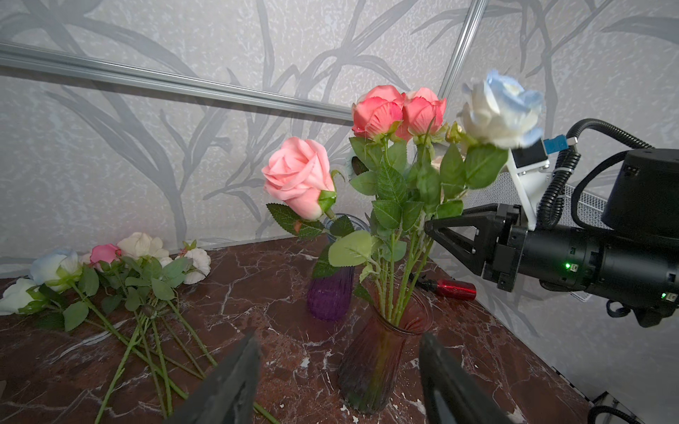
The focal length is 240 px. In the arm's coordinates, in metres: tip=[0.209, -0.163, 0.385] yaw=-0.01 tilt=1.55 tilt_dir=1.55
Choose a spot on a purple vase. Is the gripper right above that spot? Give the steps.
Purple vase: pixel (329, 297)
Going straight down, the gripper lands: below the image
Error right in the image: about 0.058 m
Error up in the image: about 0.318 m
Image right, in the arm's axes = (cos(yaw), sin(yaw)) = (cos(-0.01), sin(-0.01)) = (1.000, -0.010)
Image up, in the arm's axes = (-sin(yaw), cos(yaw)) = (0.010, 1.000)
Move = error right * image right + error up * image up = 0.058 * (1.000, -0.010) + 0.318 * (0.010, 1.000) = (0.061, 0.317) m
Goal = tip + move = (0.209, -0.163) + (0.061, 0.317) = (0.270, 0.154) m
Length of the move = sqrt(0.061^2 + 0.317^2) = 0.323 m
Lined up (within 0.02 m)? 0.323 >= 0.02, so no
